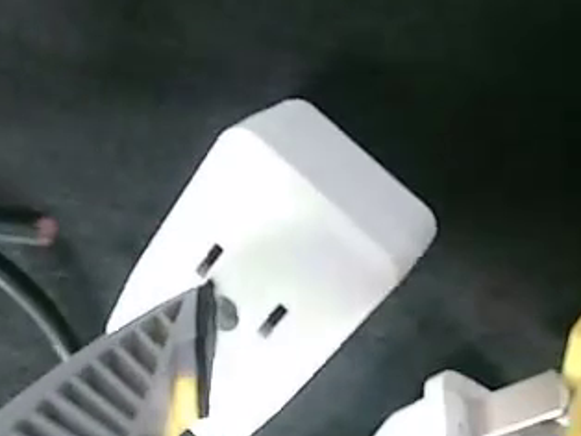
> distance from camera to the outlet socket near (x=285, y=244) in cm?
Roughly 11.4 cm
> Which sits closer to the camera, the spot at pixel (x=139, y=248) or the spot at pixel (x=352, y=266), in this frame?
The spot at pixel (x=352, y=266)
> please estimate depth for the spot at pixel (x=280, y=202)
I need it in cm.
Roughly 11.1 cm
